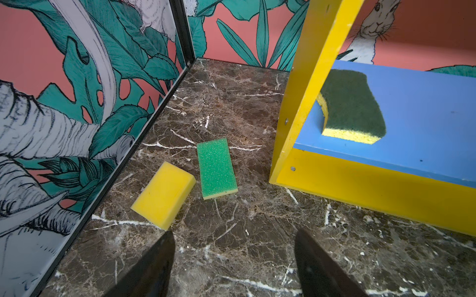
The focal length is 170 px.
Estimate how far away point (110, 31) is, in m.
0.338
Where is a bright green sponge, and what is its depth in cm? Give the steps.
Position in the image: (217, 175)
Edge pixels: (209, 141), (221, 196)
Span in pixels = sqrt((221 - 209)^2 + (196 - 141)^2) = 56 px
Real span ≈ 11.5 cm
Depth = focal length * real span / span in pixels = 170 * 11.5 / 56 = 34.9 cm
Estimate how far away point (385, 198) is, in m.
0.312
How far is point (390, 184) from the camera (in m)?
0.325
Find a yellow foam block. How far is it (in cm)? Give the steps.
Position in the image: (157, 204)
Edge pixels: (148, 183), (181, 205)
Span in pixels = sqrt((181 - 148)^2 + (205 - 183)^2) = 40 px
Real span ≈ 7.4 cm
Depth = focal length * real span / span in pixels = 170 * 7.4 / 40 = 31.4 cm
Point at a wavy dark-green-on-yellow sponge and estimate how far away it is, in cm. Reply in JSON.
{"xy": [354, 121], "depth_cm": 21.0}
